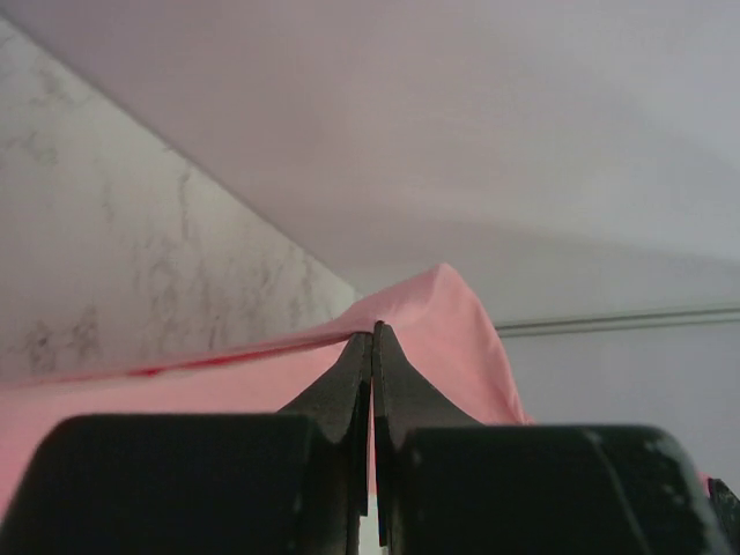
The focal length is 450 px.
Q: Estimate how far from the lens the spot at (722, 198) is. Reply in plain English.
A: Around 54.9 cm.
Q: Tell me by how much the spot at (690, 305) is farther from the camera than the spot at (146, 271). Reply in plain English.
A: The spot at (690, 305) is farther by 32.6 cm.
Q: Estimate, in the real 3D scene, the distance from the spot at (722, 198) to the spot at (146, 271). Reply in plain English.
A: About 69.0 cm apart.
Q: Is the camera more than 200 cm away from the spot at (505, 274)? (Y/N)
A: N.
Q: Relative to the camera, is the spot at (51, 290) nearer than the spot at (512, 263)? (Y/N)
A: Y.
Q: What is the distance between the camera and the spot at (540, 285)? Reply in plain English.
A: It's roughly 80.6 cm from the lens.
